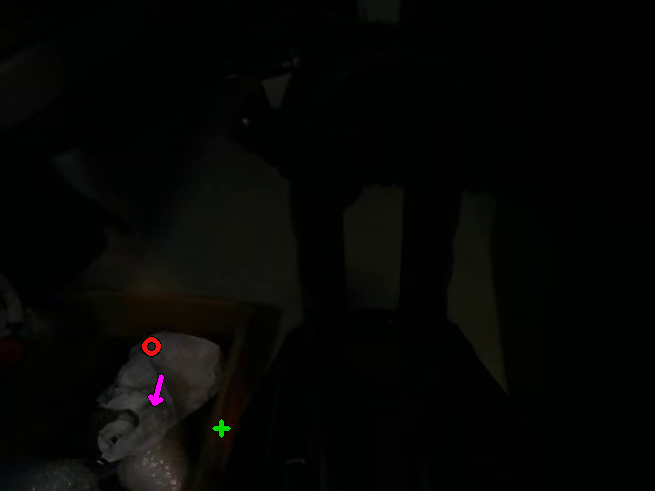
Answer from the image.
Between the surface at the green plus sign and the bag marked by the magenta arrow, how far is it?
4 inches.

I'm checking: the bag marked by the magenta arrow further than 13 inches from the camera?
Yes.

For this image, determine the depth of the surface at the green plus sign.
24 inches.

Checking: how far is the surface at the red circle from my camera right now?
25 inches.

